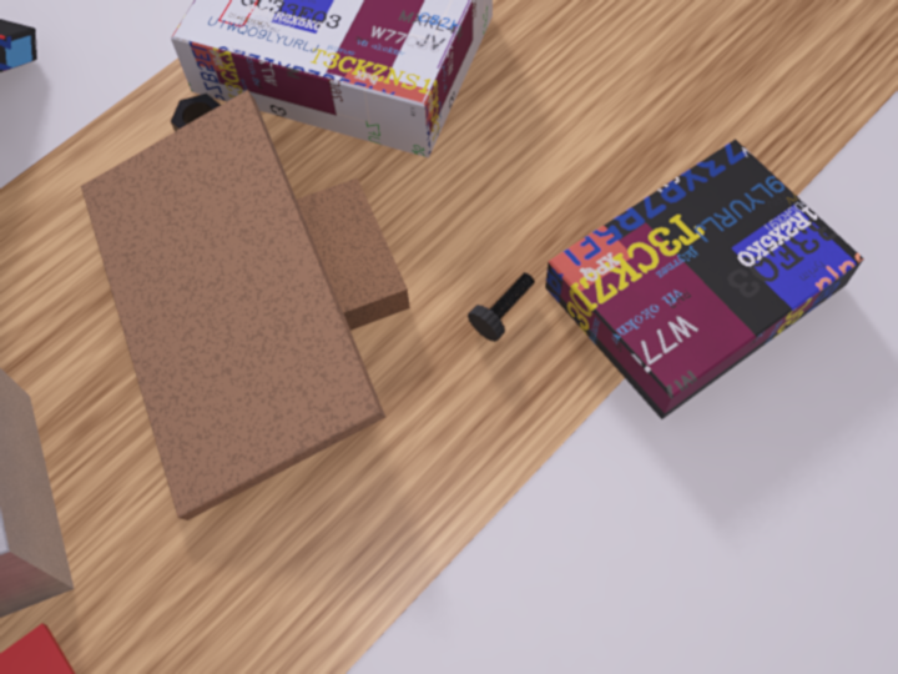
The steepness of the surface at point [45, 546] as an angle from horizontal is 90 degrees.
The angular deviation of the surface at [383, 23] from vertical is 90 degrees.
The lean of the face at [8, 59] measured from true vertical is 0 degrees.
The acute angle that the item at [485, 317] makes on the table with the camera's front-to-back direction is 44 degrees.
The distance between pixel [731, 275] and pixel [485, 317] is 8.7 centimetres.
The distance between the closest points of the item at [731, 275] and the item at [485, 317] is 0.4 centimetres.
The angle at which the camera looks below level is 64 degrees.
